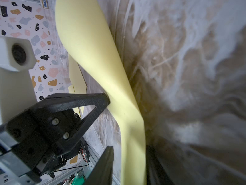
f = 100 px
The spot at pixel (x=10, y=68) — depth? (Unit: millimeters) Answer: 112
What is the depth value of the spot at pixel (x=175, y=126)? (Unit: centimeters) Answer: 6.7
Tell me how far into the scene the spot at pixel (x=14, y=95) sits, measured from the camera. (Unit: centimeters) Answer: 12.6
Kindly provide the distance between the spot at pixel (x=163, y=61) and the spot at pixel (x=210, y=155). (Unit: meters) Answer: 0.055
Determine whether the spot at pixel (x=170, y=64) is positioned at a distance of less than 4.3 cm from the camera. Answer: no
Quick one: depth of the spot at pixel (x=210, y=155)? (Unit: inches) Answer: 2.1
